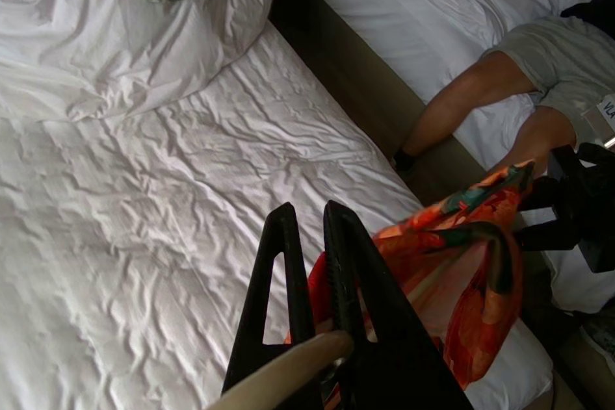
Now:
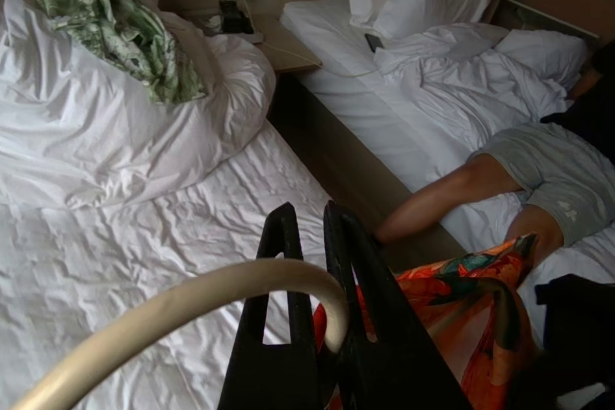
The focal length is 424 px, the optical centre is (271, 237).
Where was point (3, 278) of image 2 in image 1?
[15, 192]
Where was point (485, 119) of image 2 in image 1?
[502, 13]
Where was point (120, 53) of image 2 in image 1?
out of view
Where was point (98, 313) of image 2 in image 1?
[112, 223]
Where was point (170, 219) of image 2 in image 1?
[175, 128]
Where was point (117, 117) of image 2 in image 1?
[111, 18]
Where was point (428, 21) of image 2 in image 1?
out of view
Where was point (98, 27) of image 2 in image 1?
out of view
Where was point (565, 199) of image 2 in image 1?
[581, 98]
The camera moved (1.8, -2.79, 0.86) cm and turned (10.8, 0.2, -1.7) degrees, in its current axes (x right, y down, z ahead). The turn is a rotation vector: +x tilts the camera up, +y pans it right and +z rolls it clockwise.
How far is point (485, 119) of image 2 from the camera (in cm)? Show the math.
Match in image 1: (502, 13)
Lens distortion: small
With the camera's turn undone = (502, 13) rotated by (-10.8, -0.2, 1.7) degrees = (488, 113)
Parallax in y = 113 - 119 = -6 px, too small to triangulate
Depth by eye ≈ 152.7 cm
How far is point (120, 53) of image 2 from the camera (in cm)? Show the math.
Match in image 1: out of view, so can't triangulate
Depth by eye ≈ 90.7 cm
